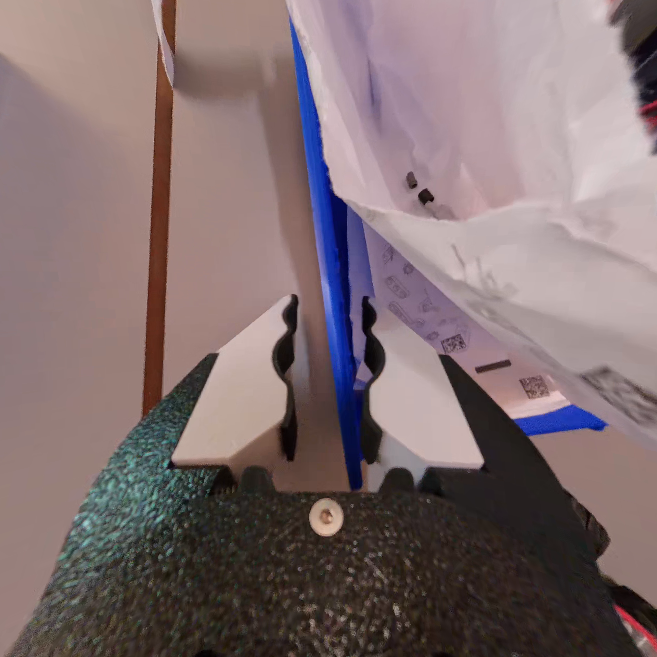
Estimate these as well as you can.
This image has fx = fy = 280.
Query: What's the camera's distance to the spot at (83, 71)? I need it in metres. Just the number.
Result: 0.204
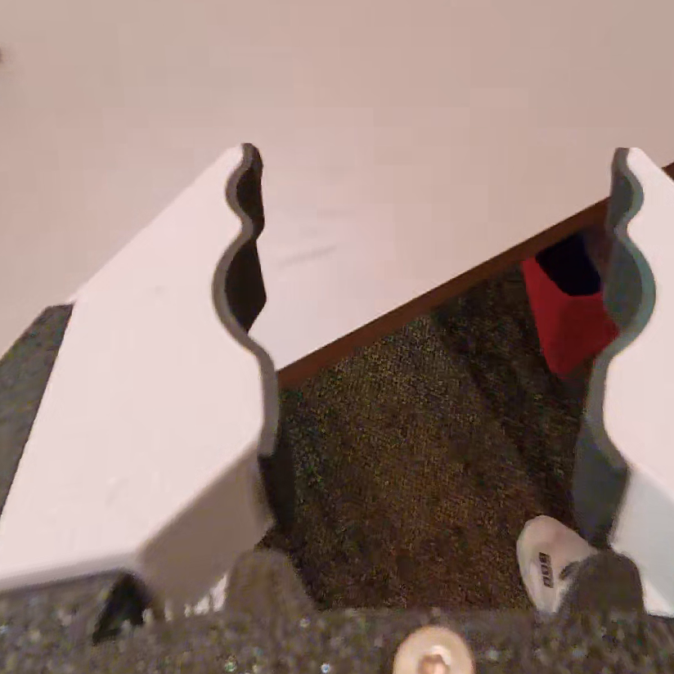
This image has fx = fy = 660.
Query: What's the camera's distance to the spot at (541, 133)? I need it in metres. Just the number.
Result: 0.268
